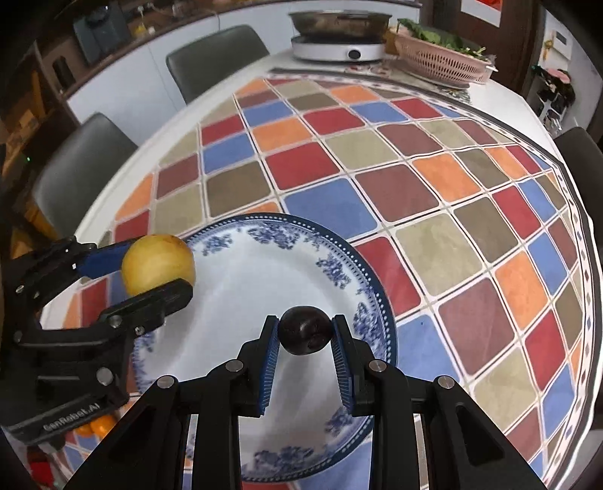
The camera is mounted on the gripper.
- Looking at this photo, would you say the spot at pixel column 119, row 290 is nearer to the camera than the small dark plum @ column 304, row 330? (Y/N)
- N
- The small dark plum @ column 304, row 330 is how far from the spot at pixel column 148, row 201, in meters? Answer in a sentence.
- The distance separating the spot at pixel column 148, row 201 and the small dark plum @ column 304, row 330 is roughly 0.277 meters.
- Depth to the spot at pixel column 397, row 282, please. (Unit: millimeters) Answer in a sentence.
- The camera sees the spot at pixel column 397, row 282 at a depth of 174 millimeters.
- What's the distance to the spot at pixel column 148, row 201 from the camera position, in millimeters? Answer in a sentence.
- The spot at pixel column 148, row 201 is at a depth of 252 millimeters.
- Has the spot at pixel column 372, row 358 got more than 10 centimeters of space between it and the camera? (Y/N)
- N
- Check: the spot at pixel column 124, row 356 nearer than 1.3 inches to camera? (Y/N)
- N
